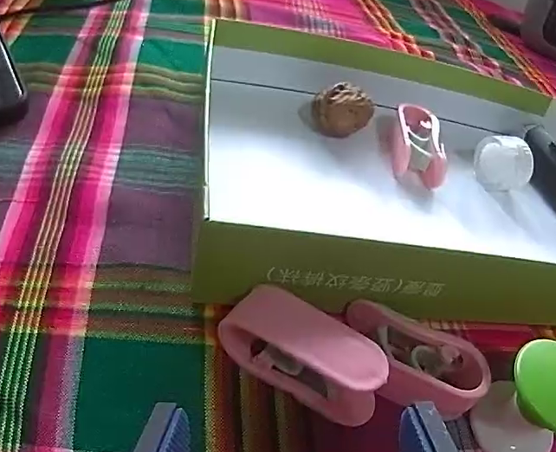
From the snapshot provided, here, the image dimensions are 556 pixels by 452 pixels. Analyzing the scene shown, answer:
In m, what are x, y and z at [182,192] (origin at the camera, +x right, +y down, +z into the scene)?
(-0.037, -0.013, 0.204)

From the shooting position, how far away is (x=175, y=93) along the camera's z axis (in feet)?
0.82

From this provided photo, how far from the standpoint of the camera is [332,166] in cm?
23.4

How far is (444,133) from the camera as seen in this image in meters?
0.28

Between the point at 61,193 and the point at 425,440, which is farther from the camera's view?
the point at 61,193

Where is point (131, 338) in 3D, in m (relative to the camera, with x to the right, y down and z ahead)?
(-0.044, 0.033, 0.154)

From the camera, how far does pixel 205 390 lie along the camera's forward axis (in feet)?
0.48

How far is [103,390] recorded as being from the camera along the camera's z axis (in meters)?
0.14

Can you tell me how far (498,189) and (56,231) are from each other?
20.1cm

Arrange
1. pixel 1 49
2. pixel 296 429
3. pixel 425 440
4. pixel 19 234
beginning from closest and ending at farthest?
pixel 425 440 → pixel 296 429 → pixel 19 234 → pixel 1 49

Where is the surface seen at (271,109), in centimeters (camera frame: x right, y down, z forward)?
(-0.3, -5.7, 25.6)

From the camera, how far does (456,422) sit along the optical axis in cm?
15.6

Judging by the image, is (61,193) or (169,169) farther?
(169,169)

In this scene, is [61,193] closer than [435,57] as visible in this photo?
Yes

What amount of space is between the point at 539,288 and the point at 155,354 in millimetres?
132

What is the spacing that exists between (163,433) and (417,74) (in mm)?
232

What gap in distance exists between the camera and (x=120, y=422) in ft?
0.44

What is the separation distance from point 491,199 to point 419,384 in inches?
5.25

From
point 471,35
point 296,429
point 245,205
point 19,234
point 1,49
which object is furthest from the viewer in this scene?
point 471,35

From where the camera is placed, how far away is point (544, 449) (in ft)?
0.49

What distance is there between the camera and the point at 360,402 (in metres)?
0.14

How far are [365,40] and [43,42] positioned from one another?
0.21 meters

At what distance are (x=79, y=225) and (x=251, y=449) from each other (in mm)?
99
